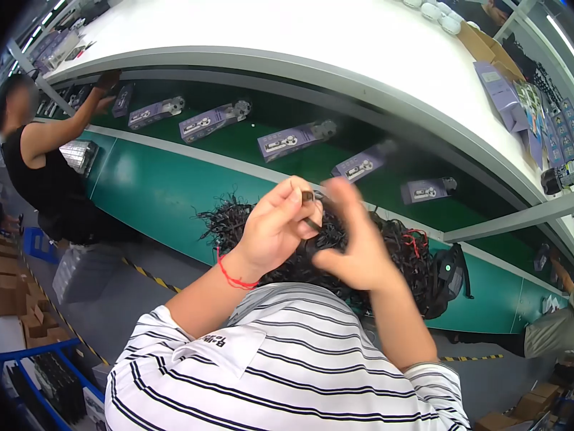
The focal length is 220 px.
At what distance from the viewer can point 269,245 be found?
24.6cm

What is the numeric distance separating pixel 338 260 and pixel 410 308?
0.167 m

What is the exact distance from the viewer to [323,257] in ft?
0.835

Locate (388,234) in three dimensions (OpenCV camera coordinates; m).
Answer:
(0.329, 0.063, 0.667)

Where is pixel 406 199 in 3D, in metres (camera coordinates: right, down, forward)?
(0.445, -0.062, 0.740)

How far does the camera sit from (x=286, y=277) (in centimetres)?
64.1

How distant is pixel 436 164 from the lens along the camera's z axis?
0.735 meters

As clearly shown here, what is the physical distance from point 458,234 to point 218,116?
1082 mm

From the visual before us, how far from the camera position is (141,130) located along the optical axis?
84.8cm

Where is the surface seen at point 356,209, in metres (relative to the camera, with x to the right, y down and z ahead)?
(0.090, -0.008, 0.280)

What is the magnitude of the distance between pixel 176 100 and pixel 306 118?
1.993ft

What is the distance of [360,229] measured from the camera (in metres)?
0.275

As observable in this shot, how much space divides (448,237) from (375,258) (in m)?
0.689

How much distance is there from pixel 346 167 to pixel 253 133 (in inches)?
15.44

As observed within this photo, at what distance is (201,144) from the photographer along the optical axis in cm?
80.8

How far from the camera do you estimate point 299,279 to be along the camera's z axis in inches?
24.69

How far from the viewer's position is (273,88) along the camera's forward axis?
2.626 feet
